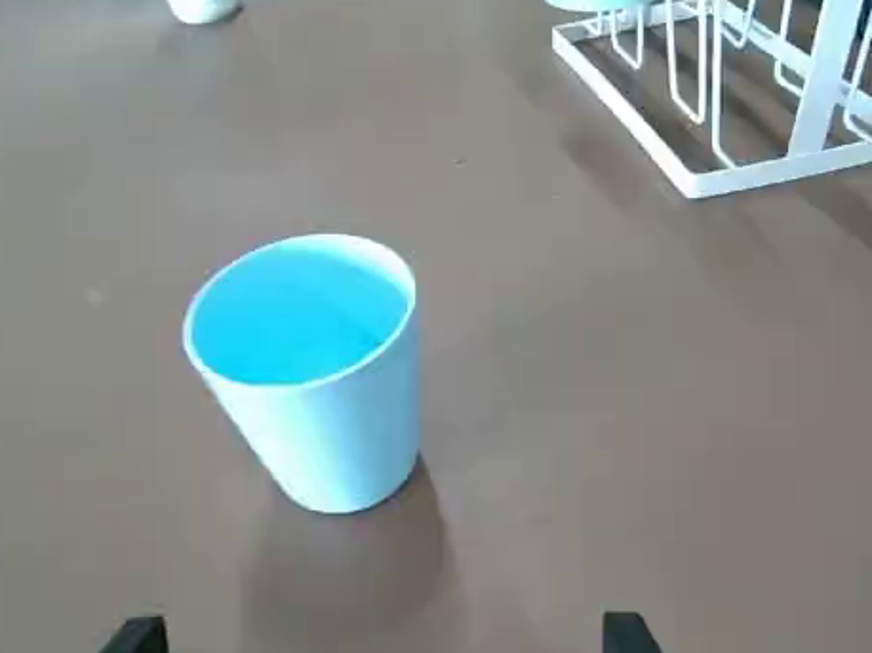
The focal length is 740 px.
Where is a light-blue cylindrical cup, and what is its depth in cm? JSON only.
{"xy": [301, 334], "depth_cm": 28.4}
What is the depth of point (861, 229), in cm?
35.9
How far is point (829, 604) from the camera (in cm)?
23.4
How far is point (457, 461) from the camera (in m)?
0.290
